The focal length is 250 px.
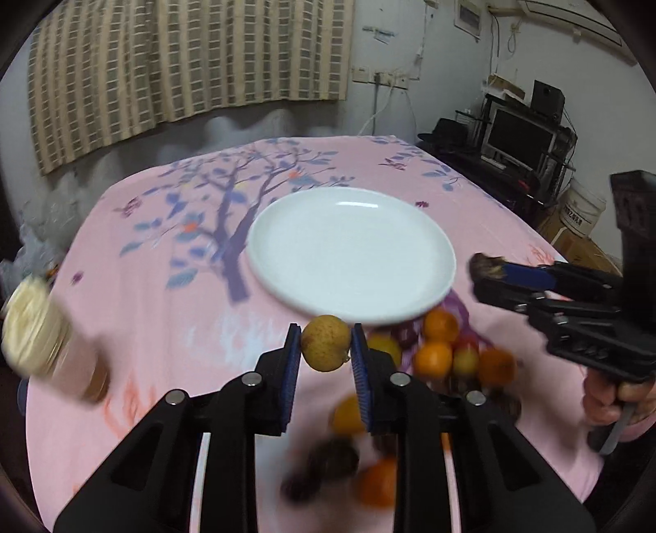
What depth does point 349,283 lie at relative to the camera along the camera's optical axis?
0.917 feet

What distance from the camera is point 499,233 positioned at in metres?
0.378

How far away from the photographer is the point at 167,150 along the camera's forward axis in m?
0.826

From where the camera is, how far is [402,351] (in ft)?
0.697

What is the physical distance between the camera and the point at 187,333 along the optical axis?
0.224 m

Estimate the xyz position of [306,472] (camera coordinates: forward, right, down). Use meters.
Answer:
(0.141, -0.013, 0.149)

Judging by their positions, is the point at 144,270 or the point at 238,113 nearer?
the point at 144,270

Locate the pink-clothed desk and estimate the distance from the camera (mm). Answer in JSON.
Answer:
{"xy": [164, 295], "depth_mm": 253}

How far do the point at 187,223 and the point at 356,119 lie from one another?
3.510ft

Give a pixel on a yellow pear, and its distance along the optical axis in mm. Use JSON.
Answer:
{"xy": [326, 342], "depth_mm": 111}

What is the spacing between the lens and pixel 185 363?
200mm

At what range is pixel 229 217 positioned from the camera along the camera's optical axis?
367mm

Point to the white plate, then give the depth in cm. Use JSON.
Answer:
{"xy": [353, 254], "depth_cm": 31.8}

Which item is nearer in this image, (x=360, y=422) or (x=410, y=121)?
(x=360, y=422)

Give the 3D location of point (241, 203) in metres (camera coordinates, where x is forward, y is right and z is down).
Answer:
(0.398, -0.140, -0.111)

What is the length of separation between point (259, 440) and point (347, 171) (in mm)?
504

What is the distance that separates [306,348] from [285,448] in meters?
0.113

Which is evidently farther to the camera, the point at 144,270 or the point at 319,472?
the point at 144,270

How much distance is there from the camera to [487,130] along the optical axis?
1173mm

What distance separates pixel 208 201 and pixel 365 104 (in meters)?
1.035
